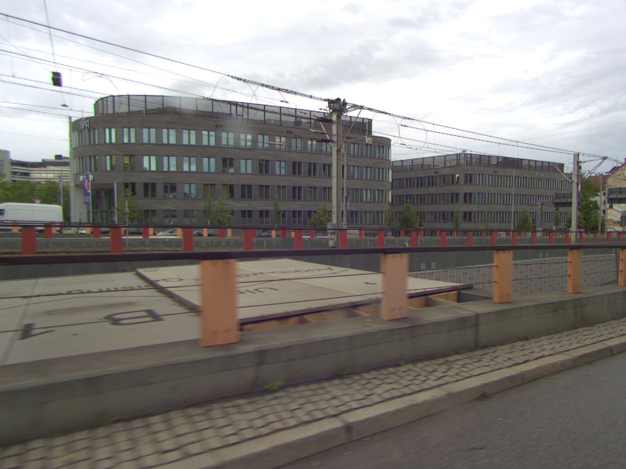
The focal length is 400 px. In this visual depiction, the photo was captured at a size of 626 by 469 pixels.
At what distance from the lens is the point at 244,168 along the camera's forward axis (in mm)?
59013

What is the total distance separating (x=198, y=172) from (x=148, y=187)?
706cm

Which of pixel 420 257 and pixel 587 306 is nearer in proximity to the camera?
pixel 587 306

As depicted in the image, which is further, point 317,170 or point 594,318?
point 317,170

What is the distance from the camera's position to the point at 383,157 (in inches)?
2783

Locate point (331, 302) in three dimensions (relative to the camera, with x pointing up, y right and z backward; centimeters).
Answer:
(-89, 25, -546)

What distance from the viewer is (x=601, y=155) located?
32.5 meters

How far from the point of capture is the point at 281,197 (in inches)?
2417

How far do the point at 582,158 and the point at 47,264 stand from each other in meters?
38.9

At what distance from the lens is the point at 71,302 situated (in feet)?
20.0

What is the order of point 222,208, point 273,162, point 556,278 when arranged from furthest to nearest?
point 273,162, point 222,208, point 556,278

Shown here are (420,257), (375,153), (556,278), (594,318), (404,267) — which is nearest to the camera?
(404,267)

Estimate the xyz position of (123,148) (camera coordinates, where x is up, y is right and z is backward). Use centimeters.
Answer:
(1135, -2616, -5450)

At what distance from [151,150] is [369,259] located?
47672mm

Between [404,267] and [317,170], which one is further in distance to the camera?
[317,170]

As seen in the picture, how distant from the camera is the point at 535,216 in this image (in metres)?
74.7

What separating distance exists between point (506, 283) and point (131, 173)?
5717 centimetres

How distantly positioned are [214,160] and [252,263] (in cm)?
4999

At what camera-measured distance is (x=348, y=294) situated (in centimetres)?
576

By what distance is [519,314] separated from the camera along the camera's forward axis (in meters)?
5.36

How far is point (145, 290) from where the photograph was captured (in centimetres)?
709

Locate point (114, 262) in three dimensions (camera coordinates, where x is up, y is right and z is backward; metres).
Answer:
(-0.72, -5.46, -10.88)

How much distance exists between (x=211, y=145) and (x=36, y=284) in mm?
51895
